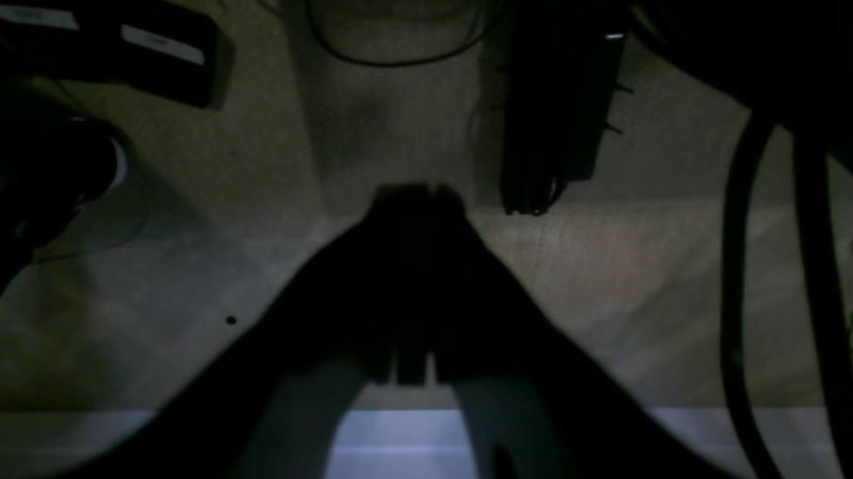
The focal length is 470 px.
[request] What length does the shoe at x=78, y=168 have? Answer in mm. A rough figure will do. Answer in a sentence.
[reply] The true length of the shoe at x=78, y=168, not its pixel size, is 198mm.
